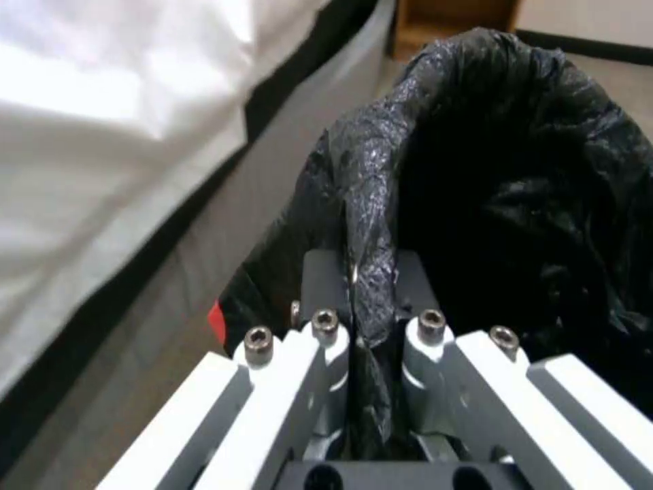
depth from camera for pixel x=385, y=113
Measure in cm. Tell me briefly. Pixel x=385, y=113 has a depth from the camera of 12.3 cm.
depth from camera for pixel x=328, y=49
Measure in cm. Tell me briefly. Pixel x=328, y=49 has a depth from the camera of 75.8 cm.
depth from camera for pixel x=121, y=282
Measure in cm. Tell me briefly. Pixel x=121, y=282 has a depth from the camera of 35.2 cm.
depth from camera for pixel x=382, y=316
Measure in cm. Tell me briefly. Pixel x=382, y=316 has a depth from the camera of 9.3 cm.
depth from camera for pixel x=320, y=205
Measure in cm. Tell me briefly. Pixel x=320, y=205 has a depth from the camera of 13.8 cm.
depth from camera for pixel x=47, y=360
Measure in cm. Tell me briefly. Pixel x=47, y=360 has a depth from the camera of 29.1 cm.
